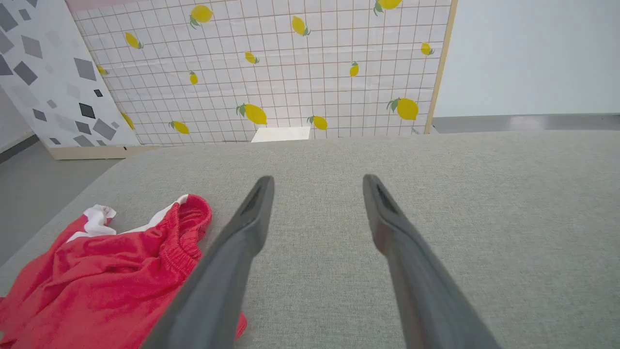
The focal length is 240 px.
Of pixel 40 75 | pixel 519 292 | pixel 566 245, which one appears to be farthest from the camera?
pixel 40 75

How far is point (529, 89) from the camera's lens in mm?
916

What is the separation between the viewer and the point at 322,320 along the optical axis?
0.636 ft

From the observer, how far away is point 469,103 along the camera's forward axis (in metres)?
0.968

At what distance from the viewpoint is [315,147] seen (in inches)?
15.99

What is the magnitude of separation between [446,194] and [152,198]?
39.2 cm

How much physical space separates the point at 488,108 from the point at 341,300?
1.118 m

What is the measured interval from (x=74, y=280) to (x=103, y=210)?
0.400 feet

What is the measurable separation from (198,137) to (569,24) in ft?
4.684

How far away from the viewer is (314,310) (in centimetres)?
20.0

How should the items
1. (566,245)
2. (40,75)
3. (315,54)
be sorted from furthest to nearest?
(40,75) → (315,54) → (566,245)

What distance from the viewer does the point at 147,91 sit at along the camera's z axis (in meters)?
0.862

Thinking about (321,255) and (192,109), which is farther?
(192,109)

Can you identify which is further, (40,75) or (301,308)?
(40,75)

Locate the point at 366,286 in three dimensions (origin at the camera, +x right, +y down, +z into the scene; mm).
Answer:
(52, 105, 208)

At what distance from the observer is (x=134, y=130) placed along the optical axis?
37.96 inches

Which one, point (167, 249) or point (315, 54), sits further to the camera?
point (315, 54)

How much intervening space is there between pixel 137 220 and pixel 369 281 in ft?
0.957

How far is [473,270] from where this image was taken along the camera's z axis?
208 mm

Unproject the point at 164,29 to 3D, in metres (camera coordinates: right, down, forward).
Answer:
(-0.447, -0.428, 0.735)

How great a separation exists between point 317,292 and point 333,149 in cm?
23.4

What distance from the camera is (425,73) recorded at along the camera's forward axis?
0.750 meters

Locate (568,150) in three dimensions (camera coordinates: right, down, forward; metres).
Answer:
(0.399, -0.024, 0.346)
